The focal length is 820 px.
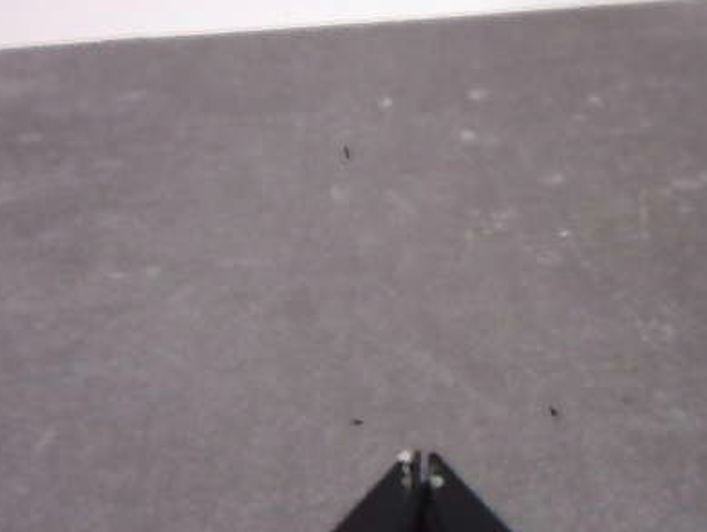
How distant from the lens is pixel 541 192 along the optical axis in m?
0.452

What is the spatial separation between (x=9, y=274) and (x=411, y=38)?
416 millimetres

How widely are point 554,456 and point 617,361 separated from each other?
6.2cm

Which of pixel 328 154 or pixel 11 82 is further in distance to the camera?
pixel 11 82

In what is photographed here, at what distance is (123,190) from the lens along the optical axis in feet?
1.641

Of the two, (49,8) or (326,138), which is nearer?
(326,138)

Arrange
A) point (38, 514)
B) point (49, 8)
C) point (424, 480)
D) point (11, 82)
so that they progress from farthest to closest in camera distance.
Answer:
1. point (49, 8)
2. point (11, 82)
3. point (38, 514)
4. point (424, 480)

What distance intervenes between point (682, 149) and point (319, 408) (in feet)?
0.976

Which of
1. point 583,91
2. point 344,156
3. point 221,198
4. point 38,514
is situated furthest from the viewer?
point 583,91

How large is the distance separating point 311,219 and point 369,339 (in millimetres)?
116

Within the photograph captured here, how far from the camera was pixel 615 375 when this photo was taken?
31.4 centimetres

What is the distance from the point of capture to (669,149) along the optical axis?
19.16 inches

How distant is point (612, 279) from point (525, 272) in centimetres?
4.0

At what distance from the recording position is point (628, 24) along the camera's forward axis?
2.319 feet

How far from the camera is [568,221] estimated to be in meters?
0.421

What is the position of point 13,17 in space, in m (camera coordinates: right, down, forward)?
(-0.295, -0.216, 0.764)

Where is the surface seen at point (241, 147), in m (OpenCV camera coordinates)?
(-0.072, -0.076, 0.543)

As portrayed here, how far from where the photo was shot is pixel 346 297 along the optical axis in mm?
380

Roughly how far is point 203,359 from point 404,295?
0.308ft

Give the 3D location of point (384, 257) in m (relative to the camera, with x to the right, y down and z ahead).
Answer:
(0.015, -0.004, 0.408)

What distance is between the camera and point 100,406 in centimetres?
33.1

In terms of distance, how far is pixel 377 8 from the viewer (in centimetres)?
76.5

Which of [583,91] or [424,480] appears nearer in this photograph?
[424,480]
